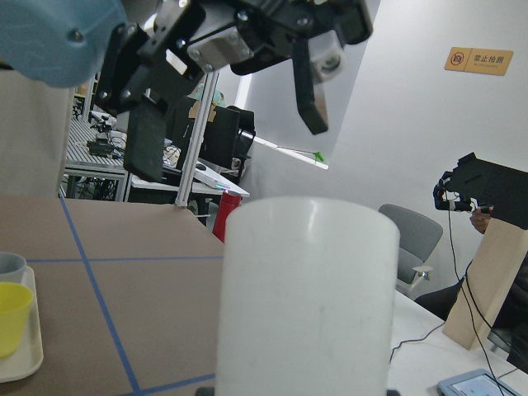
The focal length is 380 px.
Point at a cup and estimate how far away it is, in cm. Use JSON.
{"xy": [17, 297], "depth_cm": 55.3}
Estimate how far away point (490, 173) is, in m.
1.14
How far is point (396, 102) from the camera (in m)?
2.92
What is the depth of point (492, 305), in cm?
112.4
